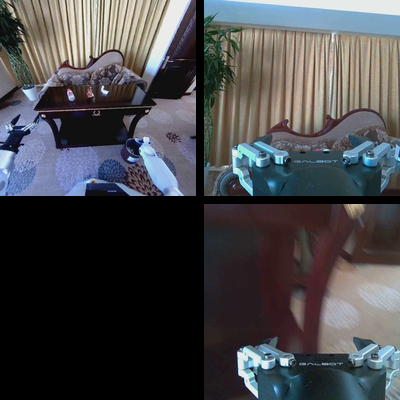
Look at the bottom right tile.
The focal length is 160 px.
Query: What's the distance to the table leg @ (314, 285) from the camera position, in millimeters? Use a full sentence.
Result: The camera is separated from the table leg @ (314, 285) by 476 mm.
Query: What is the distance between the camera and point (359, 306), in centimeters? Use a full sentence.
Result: The camera sees point (359, 306) at a depth of 124.4 cm.
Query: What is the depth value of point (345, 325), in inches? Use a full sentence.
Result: Point (345, 325) has a depth from the camera of 41.5 in.
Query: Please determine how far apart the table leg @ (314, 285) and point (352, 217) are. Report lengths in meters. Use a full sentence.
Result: The estimated distance from point (352, 217) to the table leg @ (314, 285) is 0.213 m.
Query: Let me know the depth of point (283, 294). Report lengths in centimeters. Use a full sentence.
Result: In camera coordinates, point (283, 294) has a depth of 89.2 cm.
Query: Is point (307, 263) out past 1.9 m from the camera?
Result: No
